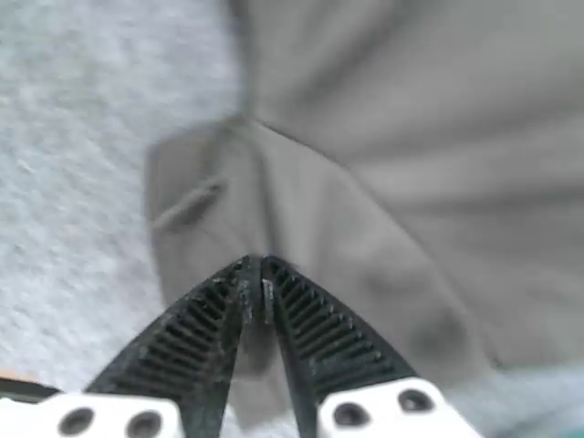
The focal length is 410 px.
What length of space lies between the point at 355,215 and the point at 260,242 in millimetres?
33

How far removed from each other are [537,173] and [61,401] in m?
0.136

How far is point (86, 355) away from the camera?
6.35 inches

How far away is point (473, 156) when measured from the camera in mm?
126

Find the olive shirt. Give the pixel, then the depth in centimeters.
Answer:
[300, 219], 13.5 centimeters

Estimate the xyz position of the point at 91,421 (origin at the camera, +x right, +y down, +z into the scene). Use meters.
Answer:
(-0.034, 0.036, 0.072)

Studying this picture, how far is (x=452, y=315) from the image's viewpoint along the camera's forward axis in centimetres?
15.1

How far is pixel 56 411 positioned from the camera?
7.2cm

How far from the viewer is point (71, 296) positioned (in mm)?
149

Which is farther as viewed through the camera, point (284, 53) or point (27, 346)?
point (27, 346)

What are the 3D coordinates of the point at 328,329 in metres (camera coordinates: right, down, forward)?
(0.010, 0.028, 0.099)

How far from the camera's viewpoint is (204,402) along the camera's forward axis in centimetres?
8.2

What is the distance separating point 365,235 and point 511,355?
7.8cm

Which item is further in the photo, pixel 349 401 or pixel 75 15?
pixel 75 15

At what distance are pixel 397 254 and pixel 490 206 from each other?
33mm

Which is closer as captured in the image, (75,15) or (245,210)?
(75,15)

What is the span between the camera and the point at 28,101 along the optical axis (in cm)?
11.9

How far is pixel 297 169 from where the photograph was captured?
0.424 ft
